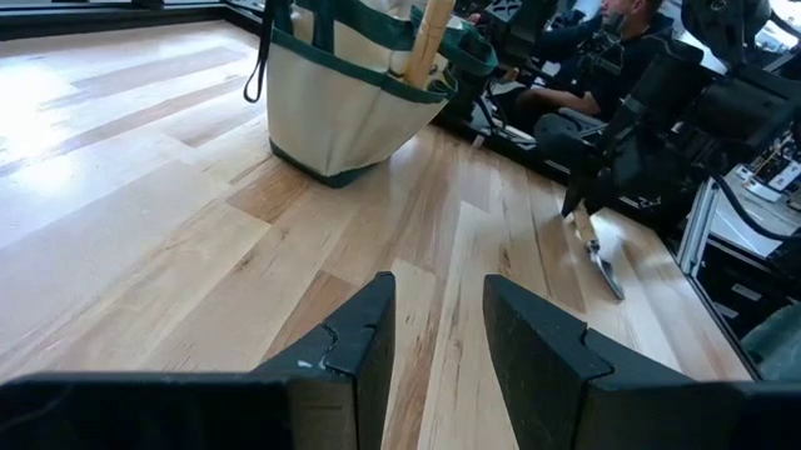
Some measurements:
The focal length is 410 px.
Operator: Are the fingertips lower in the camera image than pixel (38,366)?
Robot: no
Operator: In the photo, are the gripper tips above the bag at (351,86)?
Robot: no
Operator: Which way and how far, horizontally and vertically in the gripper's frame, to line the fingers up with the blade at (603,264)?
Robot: 211mm right / 135mm down
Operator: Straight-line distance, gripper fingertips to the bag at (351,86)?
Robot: 228mm
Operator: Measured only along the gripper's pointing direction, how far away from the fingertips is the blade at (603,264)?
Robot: 311mm
